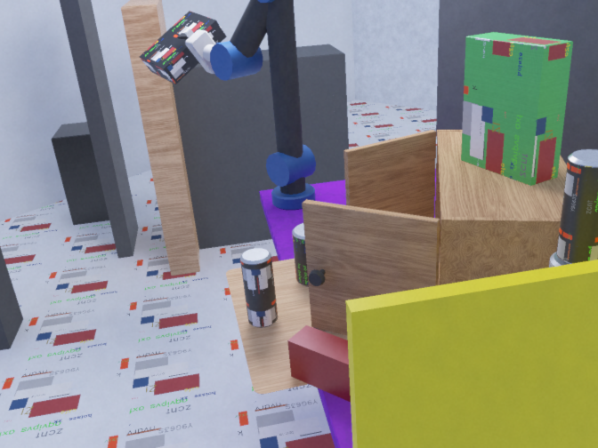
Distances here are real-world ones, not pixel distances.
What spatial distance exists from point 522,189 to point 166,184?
71.71 inches

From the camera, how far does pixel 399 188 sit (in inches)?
49.03

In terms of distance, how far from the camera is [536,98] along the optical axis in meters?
0.878

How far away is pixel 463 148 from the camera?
105.0 centimetres

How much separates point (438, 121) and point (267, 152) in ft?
4.074

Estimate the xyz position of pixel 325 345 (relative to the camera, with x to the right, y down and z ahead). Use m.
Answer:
(0.039, 0.179, 0.880)

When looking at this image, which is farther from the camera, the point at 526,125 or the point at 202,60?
the point at 202,60

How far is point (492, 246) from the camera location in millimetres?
846

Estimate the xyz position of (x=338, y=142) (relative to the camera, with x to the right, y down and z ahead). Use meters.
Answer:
(0.185, -0.381, 2.792)

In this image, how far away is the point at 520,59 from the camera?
886mm

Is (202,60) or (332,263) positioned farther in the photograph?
(202,60)

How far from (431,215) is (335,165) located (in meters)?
1.548

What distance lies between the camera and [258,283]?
1.010 m

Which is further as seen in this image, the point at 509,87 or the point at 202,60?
the point at 202,60

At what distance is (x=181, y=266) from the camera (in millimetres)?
2666

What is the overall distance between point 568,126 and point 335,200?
581 mm

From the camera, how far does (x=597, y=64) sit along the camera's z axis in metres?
1.195
